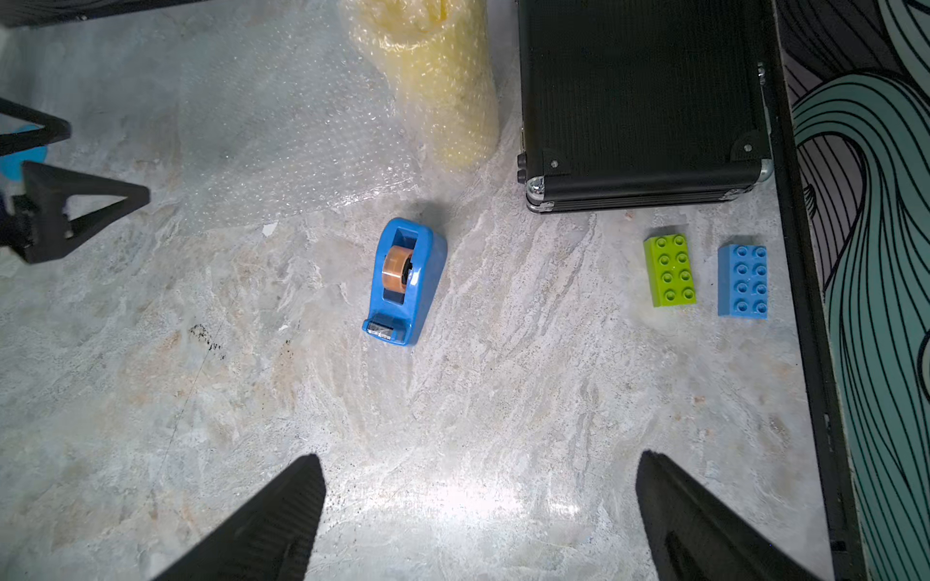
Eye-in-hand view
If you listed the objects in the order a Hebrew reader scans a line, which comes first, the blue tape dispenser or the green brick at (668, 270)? the green brick
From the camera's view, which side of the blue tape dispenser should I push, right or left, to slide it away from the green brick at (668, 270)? right
